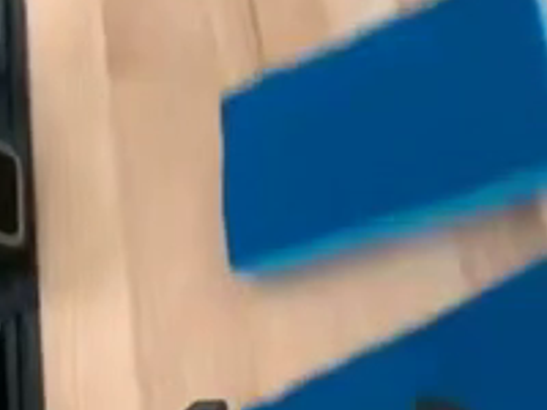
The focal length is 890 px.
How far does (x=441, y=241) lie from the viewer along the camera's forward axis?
0.247 m

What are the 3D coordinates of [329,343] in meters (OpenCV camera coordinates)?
(0.016, 0.040, 0.255)

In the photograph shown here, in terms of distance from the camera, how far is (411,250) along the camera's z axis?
0.250 meters

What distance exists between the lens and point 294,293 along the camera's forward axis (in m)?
0.267

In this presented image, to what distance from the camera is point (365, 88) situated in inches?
10.37

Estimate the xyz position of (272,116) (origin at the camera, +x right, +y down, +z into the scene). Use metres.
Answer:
(-0.001, -0.027, 0.279)

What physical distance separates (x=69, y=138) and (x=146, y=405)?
120 millimetres

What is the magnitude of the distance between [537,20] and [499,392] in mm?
99

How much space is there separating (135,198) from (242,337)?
0.075 meters

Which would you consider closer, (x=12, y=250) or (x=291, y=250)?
(x=291, y=250)

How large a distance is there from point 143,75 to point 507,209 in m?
0.157

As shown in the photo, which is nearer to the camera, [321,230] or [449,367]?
[449,367]

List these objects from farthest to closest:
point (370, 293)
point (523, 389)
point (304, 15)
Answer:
1. point (304, 15)
2. point (370, 293)
3. point (523, 389)

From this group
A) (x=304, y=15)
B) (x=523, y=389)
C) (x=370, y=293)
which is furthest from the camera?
(x=304, y=15)

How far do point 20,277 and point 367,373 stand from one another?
16.0 centimetres

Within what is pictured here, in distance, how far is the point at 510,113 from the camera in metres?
0.236

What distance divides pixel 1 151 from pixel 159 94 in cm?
6.7

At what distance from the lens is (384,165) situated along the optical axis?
25.0 centimetres

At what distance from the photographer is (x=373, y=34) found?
0.882 feet

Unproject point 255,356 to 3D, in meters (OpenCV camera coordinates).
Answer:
(-0.006, 0.047, 0.266)

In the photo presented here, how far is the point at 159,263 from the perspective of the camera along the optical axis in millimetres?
300

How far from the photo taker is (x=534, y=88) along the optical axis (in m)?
0.235

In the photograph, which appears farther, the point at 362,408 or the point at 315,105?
the point at 315,105
